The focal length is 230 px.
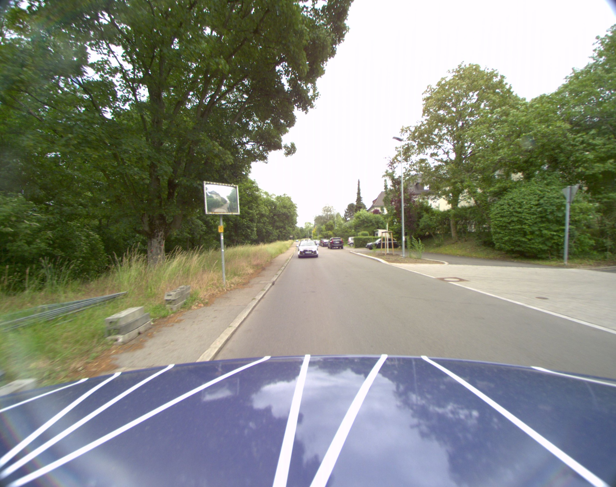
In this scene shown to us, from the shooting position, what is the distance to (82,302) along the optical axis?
6.04 meters

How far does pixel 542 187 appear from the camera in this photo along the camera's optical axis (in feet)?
34.2

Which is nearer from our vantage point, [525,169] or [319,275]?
[319,275]

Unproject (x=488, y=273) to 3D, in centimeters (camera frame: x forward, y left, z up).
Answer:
(889, -701, -118)

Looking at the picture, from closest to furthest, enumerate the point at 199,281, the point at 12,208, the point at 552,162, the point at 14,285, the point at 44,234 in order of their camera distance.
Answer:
the point at 199,281 < the point at 12,208 < the point at 14,285 < the point at 44,234 < the point at 552,162

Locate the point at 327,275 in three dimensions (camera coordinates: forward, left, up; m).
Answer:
(10.43, -0.88, -1.45)

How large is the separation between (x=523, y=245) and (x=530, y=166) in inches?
156

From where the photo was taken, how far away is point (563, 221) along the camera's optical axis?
9.47 metres

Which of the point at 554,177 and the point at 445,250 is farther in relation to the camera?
the point at 445,250

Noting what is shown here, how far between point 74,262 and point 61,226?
3128 millimetres

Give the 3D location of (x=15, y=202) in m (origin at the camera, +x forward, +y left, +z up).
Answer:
(9.43, 12.23, 1.72)

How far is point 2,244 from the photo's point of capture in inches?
307

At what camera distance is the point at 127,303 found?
531cm

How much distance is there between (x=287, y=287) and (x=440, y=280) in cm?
570

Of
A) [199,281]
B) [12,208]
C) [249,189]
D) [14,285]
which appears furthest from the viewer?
[249,189]

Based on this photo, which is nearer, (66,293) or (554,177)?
(66,293)

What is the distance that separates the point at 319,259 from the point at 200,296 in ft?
42.4

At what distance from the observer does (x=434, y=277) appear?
351 inches

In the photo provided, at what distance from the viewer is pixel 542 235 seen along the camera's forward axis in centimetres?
995

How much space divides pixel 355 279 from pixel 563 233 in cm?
909

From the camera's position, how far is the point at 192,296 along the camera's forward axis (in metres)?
5.87

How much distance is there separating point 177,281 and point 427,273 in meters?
9.36

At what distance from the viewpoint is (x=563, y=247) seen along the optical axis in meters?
9.69
